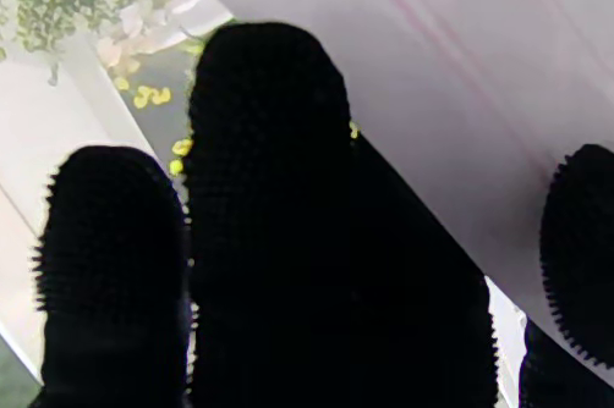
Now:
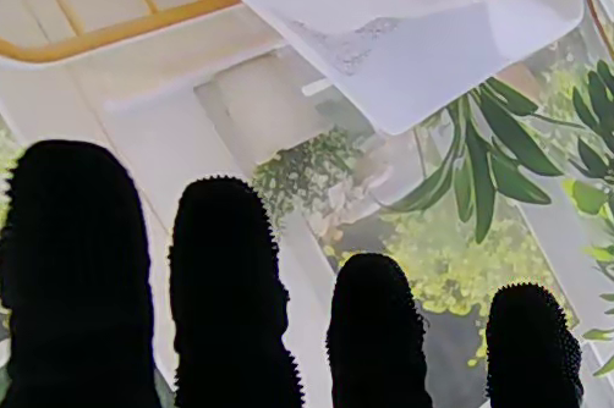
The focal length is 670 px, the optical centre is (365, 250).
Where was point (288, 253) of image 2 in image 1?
[69, 83]
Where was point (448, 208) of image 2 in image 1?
hidden
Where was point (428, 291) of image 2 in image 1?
hidden
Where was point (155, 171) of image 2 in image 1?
out of view
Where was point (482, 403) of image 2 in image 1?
hidden
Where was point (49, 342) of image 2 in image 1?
on the gripper
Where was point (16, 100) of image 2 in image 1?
out of view
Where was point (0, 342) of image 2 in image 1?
out of view
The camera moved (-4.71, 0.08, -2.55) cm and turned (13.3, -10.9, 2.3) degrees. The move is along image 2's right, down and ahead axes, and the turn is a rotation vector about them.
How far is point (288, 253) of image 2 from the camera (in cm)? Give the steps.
In image 1: (69, 83)
Lens distortion: small
With the camera's turn undone = (69, 83) rotated by (-13.3, 10.9, -2.3) degrees = (214, 256)
Disparity in x = 214 - 288 = -74 px
Pixels from centre = 214 - 365 = -151 px
Depth = (focal length * move right - pixels from centre * move ahead) / disparity = (670 * (-4.71) - (-151) * (-2.55)) / (-74) = (-3155.7 - 385.05) / (-74) = -3540.75 / (-74) = 47.8 cm
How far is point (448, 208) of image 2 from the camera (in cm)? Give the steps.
In image 1: hidden, so can't triangulate
Depth by eye ~ 53.7 cm
